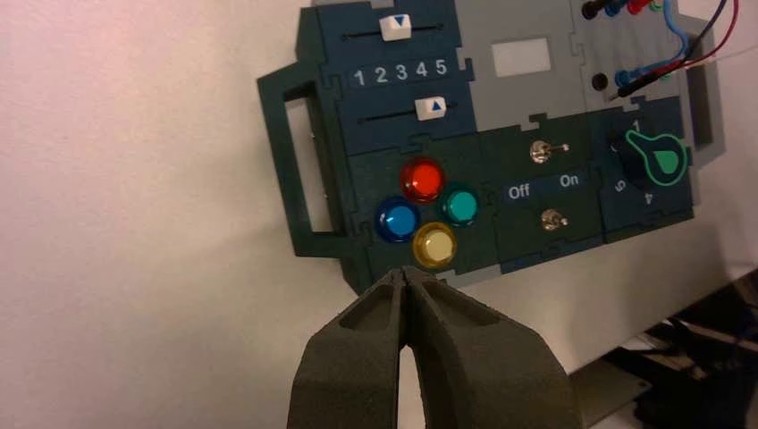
1. With the gripper camera view in mind, would the yellow button located at (434, 246) be narrower than 60 mm?
a) No
b) Yes
b)
2. In the camera's frame, what displacement brings the yellow button located at (434, 246) to where the blue button located at (397, 220) is? Give left/right, up/down and forward/back.
a) 26 mm right, then 18 mm up, then 8 mm back
b) 26 mm left, then 18 mm up, then 8 mm back
b)
